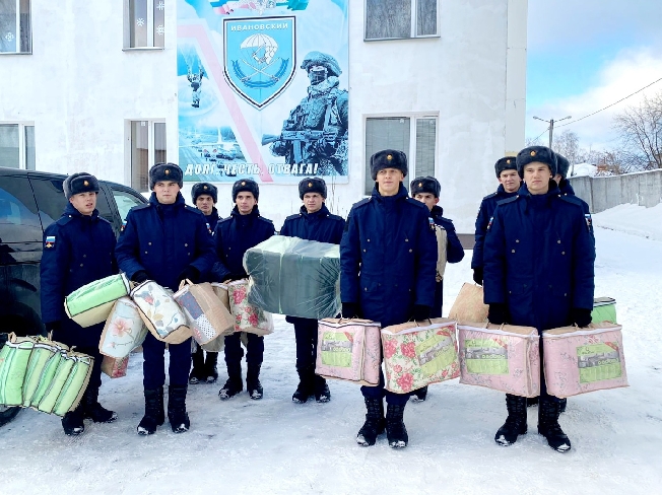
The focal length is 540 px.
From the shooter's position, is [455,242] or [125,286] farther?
[455,242]

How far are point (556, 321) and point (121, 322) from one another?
110 inches

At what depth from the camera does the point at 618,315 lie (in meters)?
6.86

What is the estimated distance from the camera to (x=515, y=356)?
327 cm

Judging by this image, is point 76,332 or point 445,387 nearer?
point 76,332

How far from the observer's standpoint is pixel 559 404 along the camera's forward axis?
368cm

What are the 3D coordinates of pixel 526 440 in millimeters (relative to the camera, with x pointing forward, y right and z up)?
(3549, 1290, -1277)

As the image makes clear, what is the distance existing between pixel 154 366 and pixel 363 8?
25.7ft

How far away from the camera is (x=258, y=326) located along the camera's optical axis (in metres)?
4.29

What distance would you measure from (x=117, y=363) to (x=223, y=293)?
92 cm

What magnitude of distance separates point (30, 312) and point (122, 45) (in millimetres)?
7906

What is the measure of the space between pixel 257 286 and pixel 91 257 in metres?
1.20

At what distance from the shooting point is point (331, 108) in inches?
379

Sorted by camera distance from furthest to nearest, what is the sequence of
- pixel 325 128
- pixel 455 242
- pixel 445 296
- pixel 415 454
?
pixel 325 128
pixel 445 296
pixel 455 242
pixel 415 454

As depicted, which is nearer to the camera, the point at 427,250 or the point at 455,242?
the point at 427,250

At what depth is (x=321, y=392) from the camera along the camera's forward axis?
14.3 ft

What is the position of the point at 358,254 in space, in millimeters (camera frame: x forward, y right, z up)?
(3584, 186, -44)

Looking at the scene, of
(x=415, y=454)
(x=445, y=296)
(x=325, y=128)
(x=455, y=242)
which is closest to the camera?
(x=415, y=454)

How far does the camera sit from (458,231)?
9602 mm

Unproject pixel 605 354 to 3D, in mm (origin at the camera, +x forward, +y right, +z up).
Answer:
(3301, 1686, -658)

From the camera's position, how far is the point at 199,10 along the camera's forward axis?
988 centimetres

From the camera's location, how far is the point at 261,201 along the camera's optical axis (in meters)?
10.0

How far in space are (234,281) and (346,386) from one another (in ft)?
4.52
